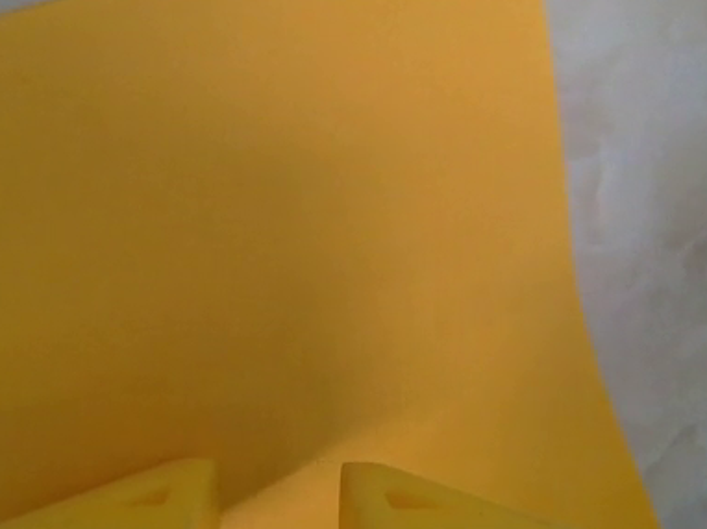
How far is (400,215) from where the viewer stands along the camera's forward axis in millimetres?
103

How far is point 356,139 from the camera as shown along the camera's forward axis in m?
0.096

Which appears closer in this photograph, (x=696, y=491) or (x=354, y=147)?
(x=354, y=147)

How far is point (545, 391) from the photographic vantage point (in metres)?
0.130

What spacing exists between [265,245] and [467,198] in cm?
3.3

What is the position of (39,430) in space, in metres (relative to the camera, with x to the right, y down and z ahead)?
(-0.036, 0.019, 0.081)

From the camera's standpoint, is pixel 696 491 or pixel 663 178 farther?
pixel 696 491

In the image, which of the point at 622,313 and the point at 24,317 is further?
the point at 622,313

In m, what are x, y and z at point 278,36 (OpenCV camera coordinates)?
(-0.009, -0.027, 0.086)

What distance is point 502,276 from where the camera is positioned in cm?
11.7

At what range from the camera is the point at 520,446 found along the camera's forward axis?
0.130 meters

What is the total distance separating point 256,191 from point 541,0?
5.3 cm

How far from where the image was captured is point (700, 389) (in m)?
0.157

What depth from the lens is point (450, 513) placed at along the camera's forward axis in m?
0.078

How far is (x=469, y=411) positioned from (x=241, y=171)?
5.8 cm

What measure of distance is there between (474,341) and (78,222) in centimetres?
6.5

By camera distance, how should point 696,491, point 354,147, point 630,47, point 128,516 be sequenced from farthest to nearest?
point 696,491 > point 630,47 > point 354,147 > point 128,516

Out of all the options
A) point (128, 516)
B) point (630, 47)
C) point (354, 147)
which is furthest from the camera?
point (630, 47)

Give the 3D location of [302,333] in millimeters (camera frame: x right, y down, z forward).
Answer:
(-7, 9, 99)

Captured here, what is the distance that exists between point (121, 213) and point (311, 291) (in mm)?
28

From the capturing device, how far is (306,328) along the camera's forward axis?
0.324 feet

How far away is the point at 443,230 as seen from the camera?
108 mm

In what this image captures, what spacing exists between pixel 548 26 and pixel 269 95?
0.159ft
